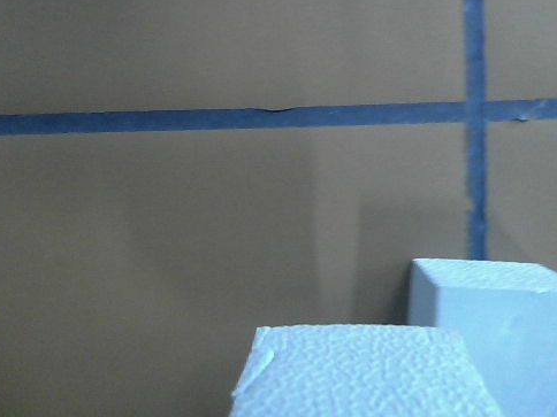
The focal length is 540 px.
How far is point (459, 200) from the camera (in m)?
0.251
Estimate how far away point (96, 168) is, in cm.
25.4
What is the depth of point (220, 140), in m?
0.253
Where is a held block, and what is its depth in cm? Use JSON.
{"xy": [359, 371], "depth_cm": 14.8}
